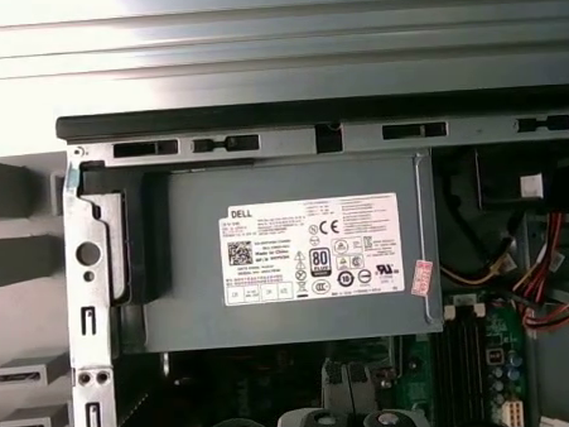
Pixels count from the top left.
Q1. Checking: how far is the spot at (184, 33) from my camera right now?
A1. Around 376 mm.

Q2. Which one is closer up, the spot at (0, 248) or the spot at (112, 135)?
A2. The spot at (112, 135).

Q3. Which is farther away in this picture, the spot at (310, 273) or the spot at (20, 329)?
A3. The spot at (20, 329).

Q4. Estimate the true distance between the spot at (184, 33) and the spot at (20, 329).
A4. Around 249 mm.

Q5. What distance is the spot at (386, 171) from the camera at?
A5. Around 212 mm.

